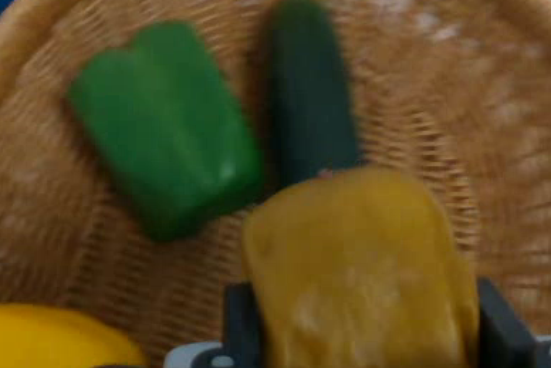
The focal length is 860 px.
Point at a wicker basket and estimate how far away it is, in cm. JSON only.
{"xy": [503, 71], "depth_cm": 36.4}
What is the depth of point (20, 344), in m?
0.306
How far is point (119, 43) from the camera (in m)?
0.375
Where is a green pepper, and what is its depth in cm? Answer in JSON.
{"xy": [165, 127], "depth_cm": 34.6}
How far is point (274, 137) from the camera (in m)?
0.365
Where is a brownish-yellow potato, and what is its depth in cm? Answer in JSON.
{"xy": [362, 306], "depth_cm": 16.7}
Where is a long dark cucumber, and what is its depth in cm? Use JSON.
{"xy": [311, 93], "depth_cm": 36.1}
